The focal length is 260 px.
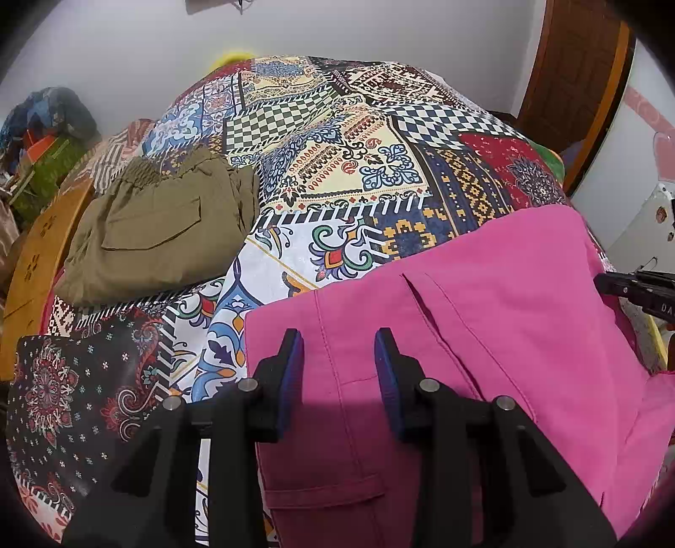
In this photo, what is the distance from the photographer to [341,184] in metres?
0.203

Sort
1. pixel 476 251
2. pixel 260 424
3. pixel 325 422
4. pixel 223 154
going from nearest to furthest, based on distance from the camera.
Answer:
pixel 260 424
pixel 325 422
pixel 476 251
pixel 223 154

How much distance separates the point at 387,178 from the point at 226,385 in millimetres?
195

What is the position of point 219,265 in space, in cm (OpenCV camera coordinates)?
(-9.5, -0.4, 19.0)

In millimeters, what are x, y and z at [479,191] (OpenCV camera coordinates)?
(127, -73, 202)

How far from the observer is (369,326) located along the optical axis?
13.8 centimetres

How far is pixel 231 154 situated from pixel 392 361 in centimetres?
37.7

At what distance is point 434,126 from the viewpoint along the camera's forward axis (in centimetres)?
26.7

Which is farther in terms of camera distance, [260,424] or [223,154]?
[223,154]

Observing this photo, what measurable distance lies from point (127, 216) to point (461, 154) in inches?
14.49

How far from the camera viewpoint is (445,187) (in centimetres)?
20.2

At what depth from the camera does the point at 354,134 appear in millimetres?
228

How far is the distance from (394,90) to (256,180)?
29.3 centimetres

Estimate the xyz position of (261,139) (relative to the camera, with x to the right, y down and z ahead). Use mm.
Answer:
(-122, -209, 361)

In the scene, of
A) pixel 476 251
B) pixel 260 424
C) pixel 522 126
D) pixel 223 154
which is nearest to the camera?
pixel 260 424

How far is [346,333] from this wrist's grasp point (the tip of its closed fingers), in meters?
0.007

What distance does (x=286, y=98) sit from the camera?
1.280 ft

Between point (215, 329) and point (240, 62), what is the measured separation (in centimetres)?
66.0

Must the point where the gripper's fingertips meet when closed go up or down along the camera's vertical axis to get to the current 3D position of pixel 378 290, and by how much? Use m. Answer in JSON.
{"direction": "up", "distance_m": 0.023}

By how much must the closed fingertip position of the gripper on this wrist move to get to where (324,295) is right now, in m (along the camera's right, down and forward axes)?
(-0.008, -0.021, 0.021)

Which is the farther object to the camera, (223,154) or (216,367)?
(223,154)

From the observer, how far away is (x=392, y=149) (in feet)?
0.719

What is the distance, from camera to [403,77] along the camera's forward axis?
395 millimetres

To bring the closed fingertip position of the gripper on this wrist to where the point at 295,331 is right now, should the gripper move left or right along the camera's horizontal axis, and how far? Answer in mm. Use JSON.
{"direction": "left", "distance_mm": 20}

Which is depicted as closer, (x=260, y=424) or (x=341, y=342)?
(x=260, y=424)

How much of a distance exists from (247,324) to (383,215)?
127 millimetres

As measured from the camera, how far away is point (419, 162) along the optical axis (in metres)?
0.212
